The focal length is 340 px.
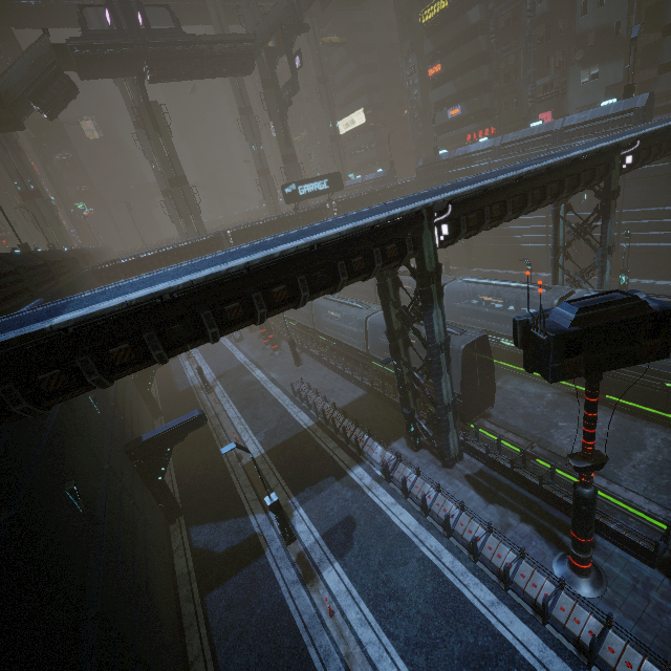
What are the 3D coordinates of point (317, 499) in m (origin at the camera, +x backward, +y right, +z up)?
(-16.16, -0.88, -7.90)

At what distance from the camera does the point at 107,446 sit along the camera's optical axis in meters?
13.7

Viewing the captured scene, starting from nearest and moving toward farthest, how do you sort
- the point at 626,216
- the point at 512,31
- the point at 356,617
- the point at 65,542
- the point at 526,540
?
the point at 65,542 < the point at 356,617 < the point at 526,540 < the point at 626,216 < the point at 512,31

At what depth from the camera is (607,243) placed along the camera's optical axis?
18.8 m

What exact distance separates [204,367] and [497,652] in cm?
3125

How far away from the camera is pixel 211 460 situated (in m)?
20.7

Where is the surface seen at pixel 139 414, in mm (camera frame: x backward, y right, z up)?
(-22266, -12977, -5253)

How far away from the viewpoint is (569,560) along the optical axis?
10.8 m

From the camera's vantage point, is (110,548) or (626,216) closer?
(110,548)

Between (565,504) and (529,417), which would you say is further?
(529,417)

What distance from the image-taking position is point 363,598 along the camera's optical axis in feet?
38.9

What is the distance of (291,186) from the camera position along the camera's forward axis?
3628cm

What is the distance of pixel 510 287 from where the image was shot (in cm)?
2284

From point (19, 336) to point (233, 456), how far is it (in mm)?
16587

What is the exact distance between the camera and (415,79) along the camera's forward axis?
51594 mm

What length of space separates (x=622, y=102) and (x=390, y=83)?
4921 centimetres

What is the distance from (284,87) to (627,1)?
117 ft

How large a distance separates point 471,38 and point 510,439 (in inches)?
1956

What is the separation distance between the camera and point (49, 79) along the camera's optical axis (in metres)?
30.3

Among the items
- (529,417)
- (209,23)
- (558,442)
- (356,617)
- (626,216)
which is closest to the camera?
(356,617)

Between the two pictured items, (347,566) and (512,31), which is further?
(512,31)

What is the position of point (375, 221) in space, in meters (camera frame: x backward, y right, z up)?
(-8.95, 1.08, 3.03)

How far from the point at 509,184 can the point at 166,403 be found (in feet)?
96.6
